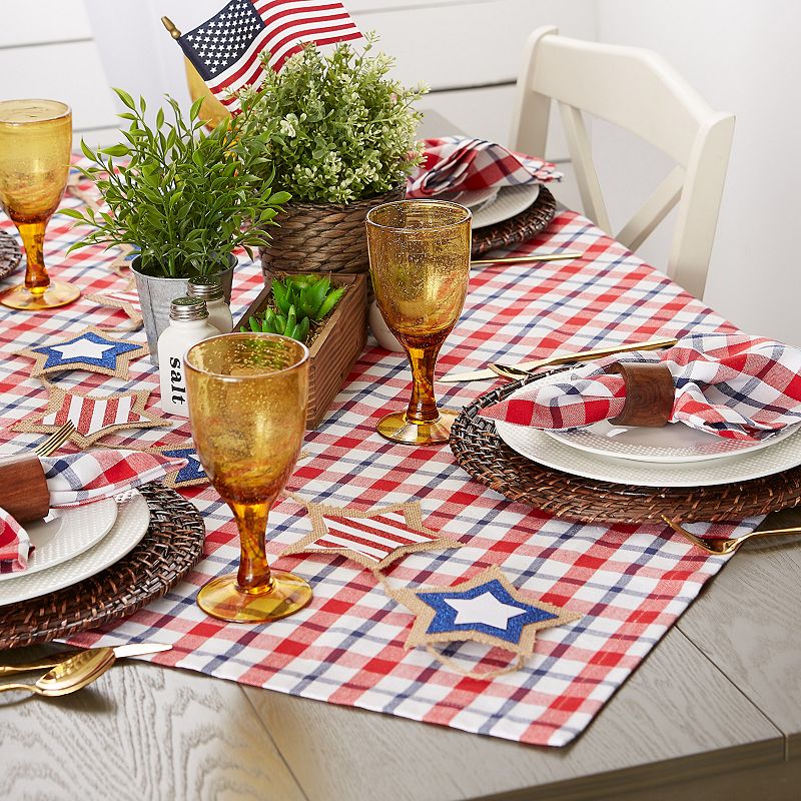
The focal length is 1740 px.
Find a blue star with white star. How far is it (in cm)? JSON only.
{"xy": [483, 612], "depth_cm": 101.6}
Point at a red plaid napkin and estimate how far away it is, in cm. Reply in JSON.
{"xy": [475, 168], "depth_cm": 157.0}
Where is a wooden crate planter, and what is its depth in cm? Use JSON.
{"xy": [329, 341], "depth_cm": 124.7}
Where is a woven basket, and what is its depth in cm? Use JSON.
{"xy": [322, 237], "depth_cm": 131.7}
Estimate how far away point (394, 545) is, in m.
1.089
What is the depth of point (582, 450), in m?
1.138
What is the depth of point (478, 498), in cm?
114.0
